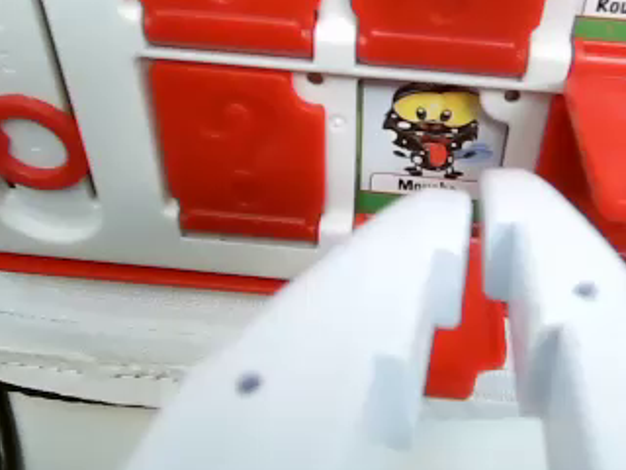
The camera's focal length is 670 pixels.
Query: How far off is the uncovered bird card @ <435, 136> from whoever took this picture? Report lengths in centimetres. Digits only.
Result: 11.7
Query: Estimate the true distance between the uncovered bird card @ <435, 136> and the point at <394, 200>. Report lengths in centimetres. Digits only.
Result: 1.7
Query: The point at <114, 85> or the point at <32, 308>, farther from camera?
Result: point at <32, 308>
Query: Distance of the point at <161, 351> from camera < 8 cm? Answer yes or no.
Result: no
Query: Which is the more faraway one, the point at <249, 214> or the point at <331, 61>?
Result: point at <249, 214>
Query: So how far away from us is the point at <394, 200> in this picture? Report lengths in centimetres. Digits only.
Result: 12.8
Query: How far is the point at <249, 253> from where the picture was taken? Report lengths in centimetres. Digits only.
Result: 13.5
